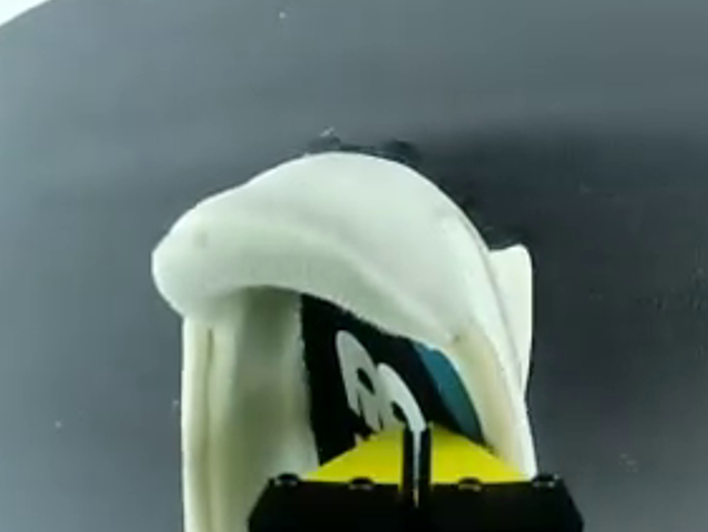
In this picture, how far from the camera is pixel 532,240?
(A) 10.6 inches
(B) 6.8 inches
B

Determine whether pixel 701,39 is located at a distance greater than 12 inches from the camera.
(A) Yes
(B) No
B

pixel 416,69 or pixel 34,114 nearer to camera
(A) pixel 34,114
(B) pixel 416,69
B

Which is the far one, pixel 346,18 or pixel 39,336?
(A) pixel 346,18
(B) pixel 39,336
B

